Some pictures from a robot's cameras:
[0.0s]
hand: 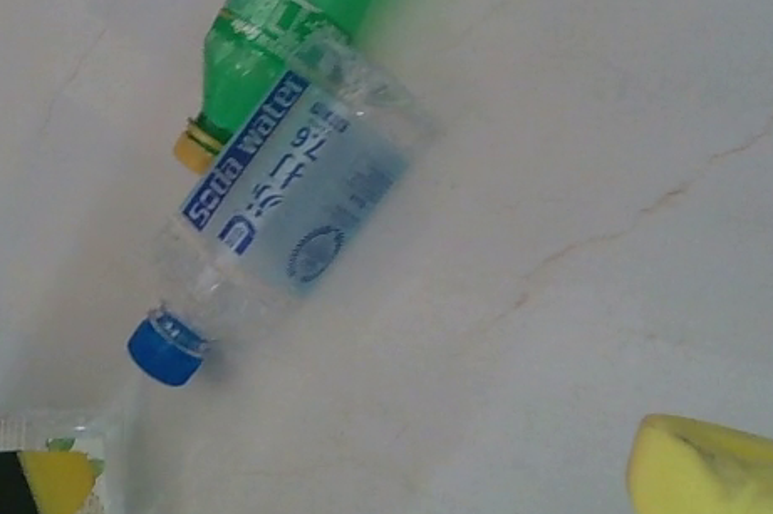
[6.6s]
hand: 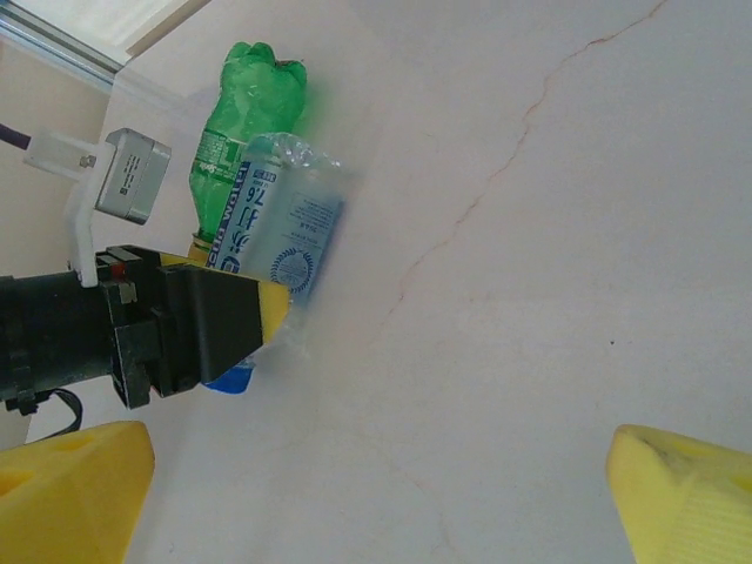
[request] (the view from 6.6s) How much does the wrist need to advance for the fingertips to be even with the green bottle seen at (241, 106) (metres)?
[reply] approx. 0.261 meters
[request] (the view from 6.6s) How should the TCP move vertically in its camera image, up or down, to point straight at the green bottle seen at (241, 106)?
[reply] up
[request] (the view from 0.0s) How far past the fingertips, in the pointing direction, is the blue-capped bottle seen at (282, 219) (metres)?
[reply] approx. 0.157 meters
